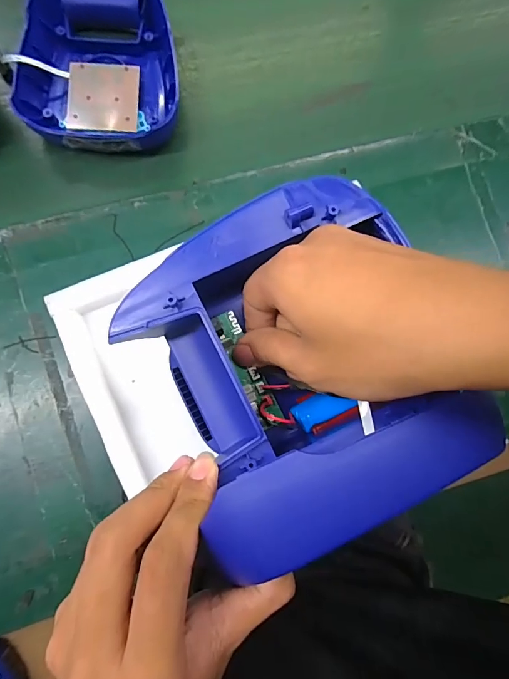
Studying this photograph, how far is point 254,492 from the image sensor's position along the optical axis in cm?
16.4

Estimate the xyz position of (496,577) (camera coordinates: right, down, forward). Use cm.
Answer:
(86.0, 84.2, 126.5)

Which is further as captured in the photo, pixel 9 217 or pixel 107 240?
pixel 9 217

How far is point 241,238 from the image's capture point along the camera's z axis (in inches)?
8.84

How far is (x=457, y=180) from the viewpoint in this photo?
49.9 cm

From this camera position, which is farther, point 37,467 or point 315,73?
point 315,73

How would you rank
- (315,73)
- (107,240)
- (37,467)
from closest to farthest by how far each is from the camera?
(37,467)
(107,240)
(315,73)

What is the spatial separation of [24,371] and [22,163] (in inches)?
10.23

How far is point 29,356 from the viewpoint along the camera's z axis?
1.416ft

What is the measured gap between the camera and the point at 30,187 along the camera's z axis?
528 millimetres

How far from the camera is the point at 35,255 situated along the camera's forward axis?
1.478ft

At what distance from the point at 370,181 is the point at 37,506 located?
0.525 metres

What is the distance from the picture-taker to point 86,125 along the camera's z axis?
1.525ft

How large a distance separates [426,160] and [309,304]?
0.437m

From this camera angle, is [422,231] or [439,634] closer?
[439,634]

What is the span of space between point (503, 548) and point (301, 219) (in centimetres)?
156.3

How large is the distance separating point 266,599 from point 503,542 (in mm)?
1505

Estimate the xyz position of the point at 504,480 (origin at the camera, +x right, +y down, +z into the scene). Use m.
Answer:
(0.862, 0.487, 1.252)

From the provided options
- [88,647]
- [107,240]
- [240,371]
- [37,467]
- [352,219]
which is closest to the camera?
[88,647]

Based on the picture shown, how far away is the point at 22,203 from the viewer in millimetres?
540

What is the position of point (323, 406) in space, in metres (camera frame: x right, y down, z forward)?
(0.045, 0.043, 0.242)

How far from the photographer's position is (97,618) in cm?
15.6

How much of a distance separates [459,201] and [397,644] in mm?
484
